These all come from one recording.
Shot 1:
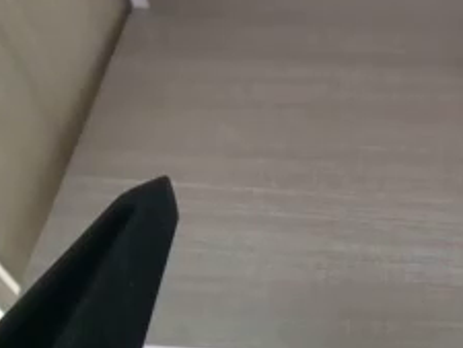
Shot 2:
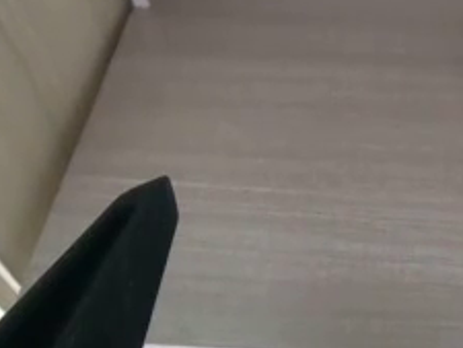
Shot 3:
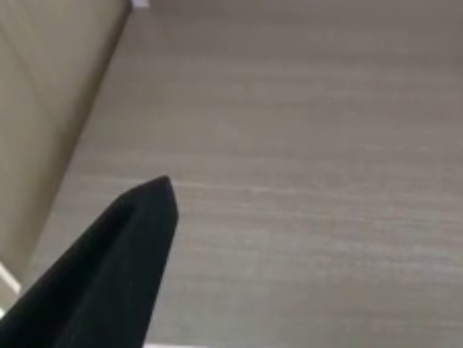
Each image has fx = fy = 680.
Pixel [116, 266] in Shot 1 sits 107 mm from the camera.
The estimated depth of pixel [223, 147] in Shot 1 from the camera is 541 mm.
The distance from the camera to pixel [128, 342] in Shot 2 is 110 mm.
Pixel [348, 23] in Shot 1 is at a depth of 611 mm.
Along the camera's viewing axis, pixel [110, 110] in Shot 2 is 581 mm out.
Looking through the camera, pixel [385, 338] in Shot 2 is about 422 mm away.
